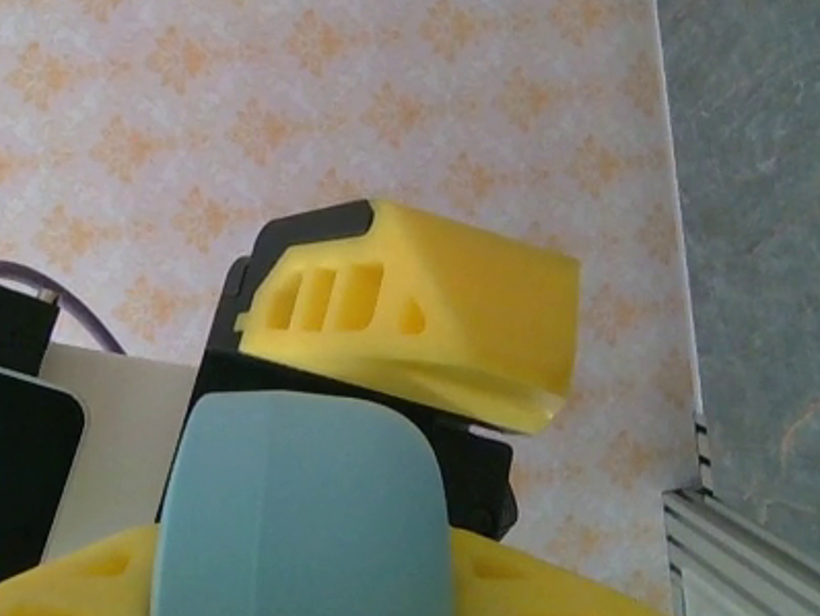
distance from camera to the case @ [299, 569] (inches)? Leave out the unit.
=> 2.7
